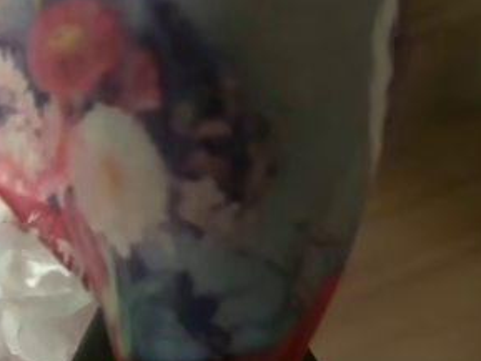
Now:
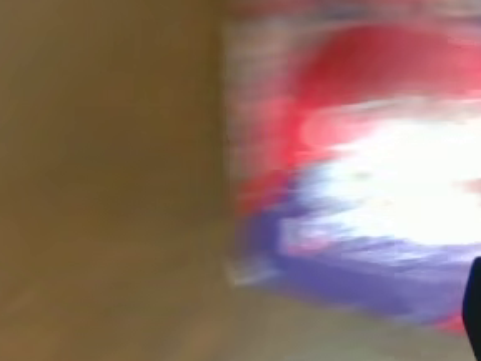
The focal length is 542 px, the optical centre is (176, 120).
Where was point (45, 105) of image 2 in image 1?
out of view
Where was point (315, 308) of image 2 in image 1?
out of view
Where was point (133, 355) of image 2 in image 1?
out of view
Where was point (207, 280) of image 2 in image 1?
out of view
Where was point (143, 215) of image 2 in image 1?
out of view
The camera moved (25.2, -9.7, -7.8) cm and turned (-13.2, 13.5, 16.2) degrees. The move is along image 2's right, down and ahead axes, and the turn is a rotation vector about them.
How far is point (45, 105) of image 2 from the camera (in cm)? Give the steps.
In image 1: out of view, so can't triangulate
Depth by eye ≈ 29.1 cm
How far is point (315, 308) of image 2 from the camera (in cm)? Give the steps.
In image 1: out of view, so can't triangulate
Depth by eye ≈ 24.5 cm
